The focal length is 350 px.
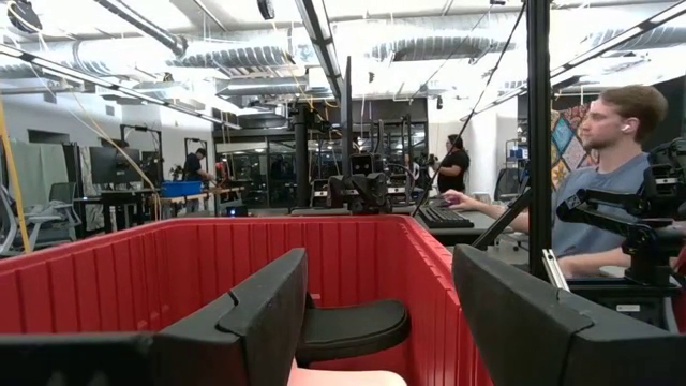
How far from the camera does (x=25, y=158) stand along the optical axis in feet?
14.734

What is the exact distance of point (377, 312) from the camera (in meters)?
0.448

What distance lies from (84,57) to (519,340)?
221.93 inches

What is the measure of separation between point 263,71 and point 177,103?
1.584m

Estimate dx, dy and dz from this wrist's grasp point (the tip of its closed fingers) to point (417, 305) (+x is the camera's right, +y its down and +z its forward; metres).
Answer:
(0.068, 0.098, 0.265)

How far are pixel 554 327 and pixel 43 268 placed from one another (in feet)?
1.534

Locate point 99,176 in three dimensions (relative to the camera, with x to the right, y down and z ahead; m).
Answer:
(-2.791, -0.230, 3.890)

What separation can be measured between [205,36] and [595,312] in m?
5.059

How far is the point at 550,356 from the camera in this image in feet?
0.203

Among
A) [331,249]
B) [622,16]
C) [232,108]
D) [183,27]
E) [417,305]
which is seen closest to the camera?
[417,305]

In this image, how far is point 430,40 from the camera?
420.1cm

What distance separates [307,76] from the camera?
5172 mm

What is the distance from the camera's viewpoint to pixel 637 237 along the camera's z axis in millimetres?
746

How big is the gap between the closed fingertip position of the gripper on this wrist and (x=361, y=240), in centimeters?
49.2

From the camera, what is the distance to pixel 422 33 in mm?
4185

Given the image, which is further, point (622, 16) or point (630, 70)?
point (630, 70)

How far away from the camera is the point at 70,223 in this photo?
4276 mm

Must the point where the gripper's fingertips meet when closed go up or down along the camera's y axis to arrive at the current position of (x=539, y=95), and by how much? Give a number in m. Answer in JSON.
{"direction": "up", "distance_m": 0.231}

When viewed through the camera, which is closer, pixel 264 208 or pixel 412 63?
pixel 412 63

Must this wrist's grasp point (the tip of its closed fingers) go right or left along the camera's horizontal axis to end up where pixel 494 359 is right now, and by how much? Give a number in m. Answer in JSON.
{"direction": "right", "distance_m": 0.025}

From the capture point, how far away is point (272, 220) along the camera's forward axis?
0.600 metres

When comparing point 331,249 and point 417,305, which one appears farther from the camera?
point 331,249

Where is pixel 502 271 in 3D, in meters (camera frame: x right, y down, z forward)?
(0.038, 0.018, 0.084)

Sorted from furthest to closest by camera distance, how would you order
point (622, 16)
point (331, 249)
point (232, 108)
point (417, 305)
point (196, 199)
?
point (232, 108) > point (196, 199) > point (622, 16) > point (331, 249) > point (417, 305)

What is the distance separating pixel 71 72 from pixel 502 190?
588.2cm

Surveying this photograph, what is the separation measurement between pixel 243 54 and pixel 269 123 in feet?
5.784

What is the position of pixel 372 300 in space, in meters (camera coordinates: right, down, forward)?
(0.046, 0.180, 0.601)
